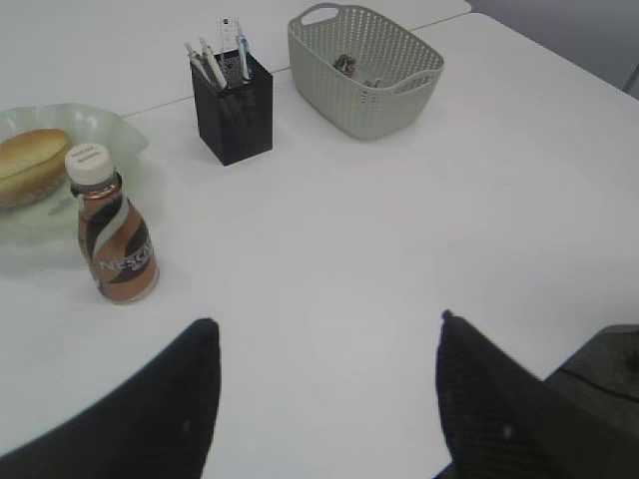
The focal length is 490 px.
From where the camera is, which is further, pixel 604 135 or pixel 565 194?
pixel 604 135

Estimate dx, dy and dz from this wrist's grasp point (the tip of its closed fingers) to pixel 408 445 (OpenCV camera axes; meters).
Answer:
(0.071, 0.153, 0.288)

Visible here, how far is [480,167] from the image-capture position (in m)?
0.655

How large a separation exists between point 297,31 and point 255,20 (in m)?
0.198

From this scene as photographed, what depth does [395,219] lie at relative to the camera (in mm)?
580

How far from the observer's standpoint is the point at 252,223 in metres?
0.559

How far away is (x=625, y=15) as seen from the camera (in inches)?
33.55

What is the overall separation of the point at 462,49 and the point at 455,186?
0.357 m

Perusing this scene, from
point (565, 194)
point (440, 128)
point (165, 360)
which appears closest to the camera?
point (165, 360)

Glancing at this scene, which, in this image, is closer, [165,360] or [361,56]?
[165,360]

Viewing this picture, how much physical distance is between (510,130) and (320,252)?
369 millimetres

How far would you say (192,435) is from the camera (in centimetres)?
9.8

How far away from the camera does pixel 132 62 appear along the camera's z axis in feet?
2.476

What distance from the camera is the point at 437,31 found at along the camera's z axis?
0.900 m

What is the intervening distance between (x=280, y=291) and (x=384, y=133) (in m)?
0.291

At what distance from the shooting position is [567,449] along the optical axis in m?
0.068

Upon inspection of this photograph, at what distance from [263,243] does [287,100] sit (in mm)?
276

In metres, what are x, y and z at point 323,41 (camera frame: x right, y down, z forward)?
(0.005, -0.276, 0.753)

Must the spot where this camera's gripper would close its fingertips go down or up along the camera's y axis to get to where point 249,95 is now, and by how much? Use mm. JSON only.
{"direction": "up", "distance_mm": 178}

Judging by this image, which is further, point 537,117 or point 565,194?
point 537,117

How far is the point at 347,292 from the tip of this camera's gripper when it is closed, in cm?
38.7

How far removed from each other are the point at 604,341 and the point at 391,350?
0.218 metres

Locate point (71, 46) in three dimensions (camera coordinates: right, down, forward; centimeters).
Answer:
(-38.7, -27.4, 77.0)

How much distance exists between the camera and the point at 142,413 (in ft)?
0.255

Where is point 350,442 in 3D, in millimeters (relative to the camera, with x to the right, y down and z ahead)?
(25, 181, 406)

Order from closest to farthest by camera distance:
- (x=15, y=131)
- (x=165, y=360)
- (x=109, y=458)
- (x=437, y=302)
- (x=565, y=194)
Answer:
(x=109, y=458), (x=165, y=360), (x=437, y=302), (x=15, y=131), (x=565, y=194)

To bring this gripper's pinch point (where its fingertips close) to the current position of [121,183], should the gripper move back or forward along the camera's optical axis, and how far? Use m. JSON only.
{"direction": "forward", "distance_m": 0.282}
